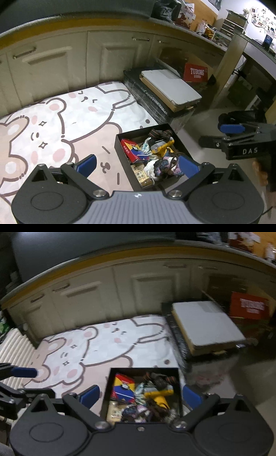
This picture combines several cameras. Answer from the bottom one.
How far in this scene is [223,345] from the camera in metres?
0.337

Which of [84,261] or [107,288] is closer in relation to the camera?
[84,261]

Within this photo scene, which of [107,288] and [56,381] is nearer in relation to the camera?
[56,381]

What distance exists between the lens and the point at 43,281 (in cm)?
47.7

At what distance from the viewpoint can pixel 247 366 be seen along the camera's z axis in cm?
55.5

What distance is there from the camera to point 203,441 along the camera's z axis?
39mm

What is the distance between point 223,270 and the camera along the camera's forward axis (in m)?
0.505

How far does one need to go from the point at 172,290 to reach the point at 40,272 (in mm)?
647

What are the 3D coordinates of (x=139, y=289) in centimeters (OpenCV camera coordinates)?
(0.7, -25.5, 59.8)

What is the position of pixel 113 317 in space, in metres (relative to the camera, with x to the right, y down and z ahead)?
(-0.130, -0.140, 0.692)

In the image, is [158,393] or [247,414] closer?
[247,414]

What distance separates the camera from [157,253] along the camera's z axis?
463 millimetres

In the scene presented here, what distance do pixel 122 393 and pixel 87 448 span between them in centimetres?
31.3

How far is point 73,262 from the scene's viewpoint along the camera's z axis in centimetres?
44.1

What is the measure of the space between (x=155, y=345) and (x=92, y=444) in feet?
1.617

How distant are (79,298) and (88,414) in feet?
2.149

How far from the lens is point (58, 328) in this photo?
2.311 ft

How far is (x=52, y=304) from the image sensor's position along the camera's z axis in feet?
1.943

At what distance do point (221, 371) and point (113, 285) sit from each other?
582 mm

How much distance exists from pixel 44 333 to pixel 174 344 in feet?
2.516

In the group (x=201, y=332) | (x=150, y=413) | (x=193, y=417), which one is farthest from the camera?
(x=201, y=332)

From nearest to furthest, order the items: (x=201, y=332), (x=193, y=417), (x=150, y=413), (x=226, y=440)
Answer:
1. (x=226, y=440)
2. (x=193, y=417)
3. (x=150, y=413)
4. (x=201, y=332)

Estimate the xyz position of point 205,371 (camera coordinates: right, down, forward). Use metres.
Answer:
(0.228, 0.091, 0.410)
